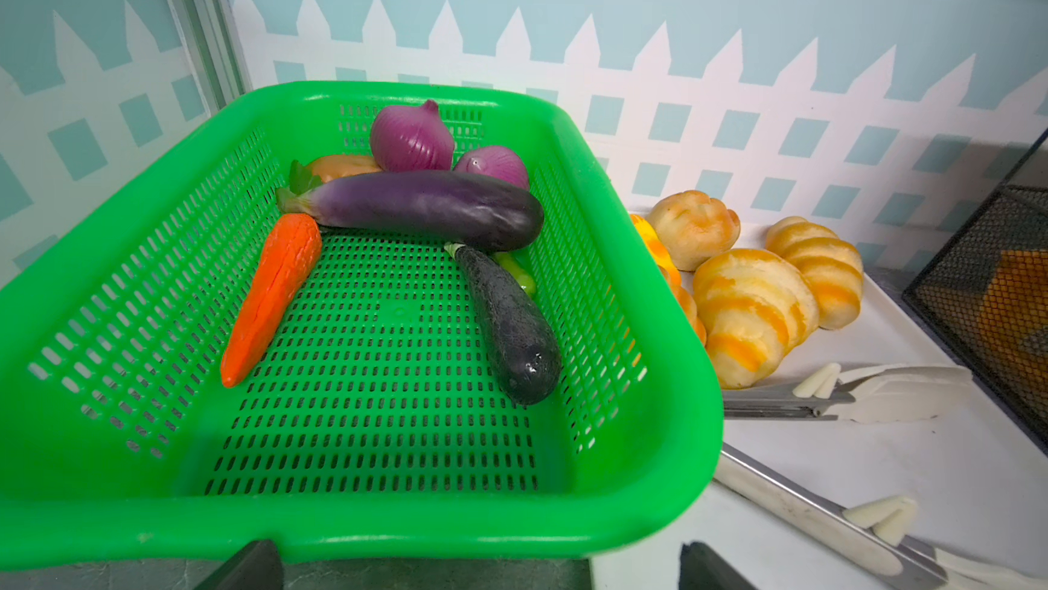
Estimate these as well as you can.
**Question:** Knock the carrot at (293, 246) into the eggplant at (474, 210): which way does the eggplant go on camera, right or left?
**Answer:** right

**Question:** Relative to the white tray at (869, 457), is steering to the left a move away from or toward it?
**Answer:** away from

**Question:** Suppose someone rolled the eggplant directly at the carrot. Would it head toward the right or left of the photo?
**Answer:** left

